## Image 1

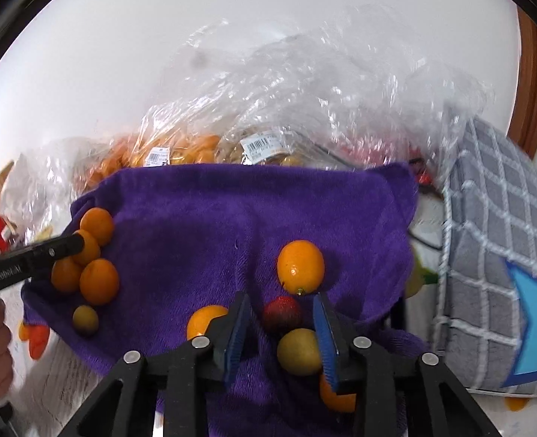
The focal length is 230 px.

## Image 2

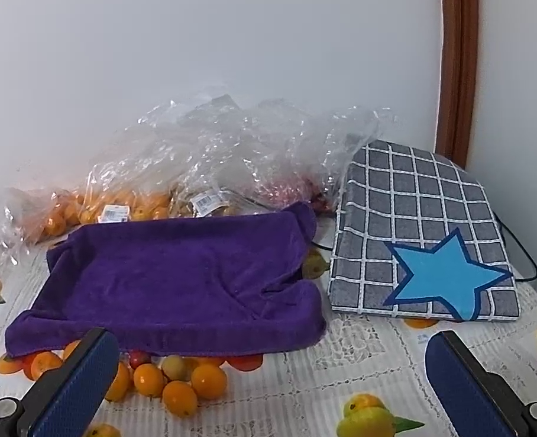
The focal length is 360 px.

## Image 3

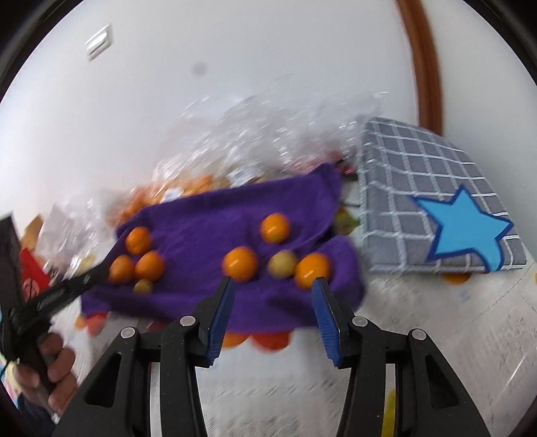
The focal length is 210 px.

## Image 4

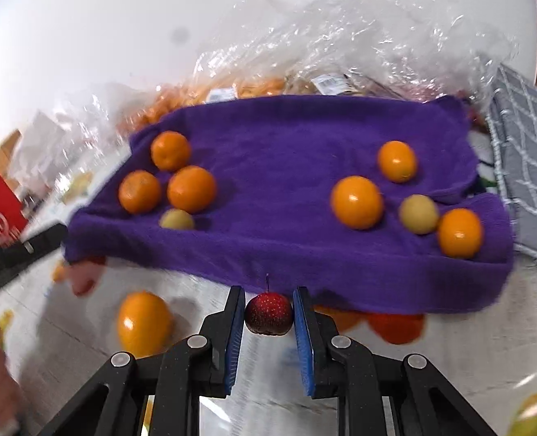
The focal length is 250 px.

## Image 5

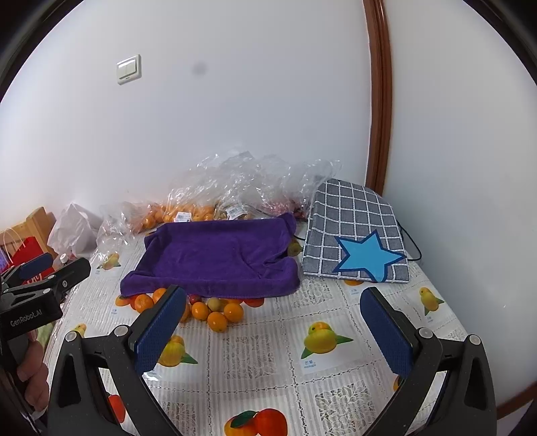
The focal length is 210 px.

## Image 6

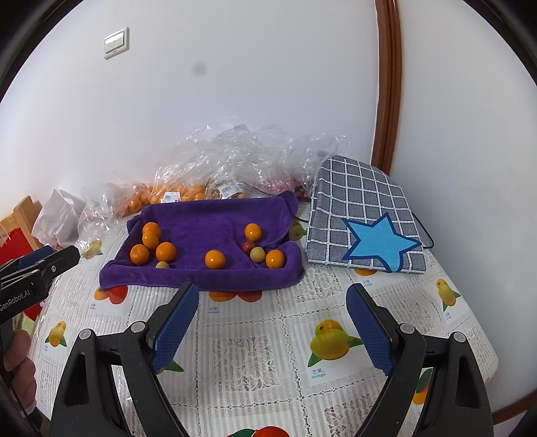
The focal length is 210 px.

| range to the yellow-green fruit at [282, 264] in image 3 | 19.2 cm. |
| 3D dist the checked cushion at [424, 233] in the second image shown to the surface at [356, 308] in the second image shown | 16.5 cm. |
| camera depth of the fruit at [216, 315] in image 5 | 30.6 cm. |
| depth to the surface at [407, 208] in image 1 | 17.6 cm. |
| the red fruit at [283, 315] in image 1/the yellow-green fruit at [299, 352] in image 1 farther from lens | The red fruit. |
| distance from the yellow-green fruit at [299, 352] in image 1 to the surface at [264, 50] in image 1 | 35.7 cm. |
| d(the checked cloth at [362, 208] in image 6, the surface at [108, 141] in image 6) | 75.3 cm. |
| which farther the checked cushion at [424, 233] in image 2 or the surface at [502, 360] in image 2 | The checked cushion at [424, 233] in image 2. |
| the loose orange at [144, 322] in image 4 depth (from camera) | 11.9 cm. |
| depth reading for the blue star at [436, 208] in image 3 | 20.0 cm. |
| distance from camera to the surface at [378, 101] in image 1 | 19.3 cm. |
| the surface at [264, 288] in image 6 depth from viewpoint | 30.4 cm. |
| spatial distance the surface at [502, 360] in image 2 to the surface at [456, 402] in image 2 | 31.8 cm. |
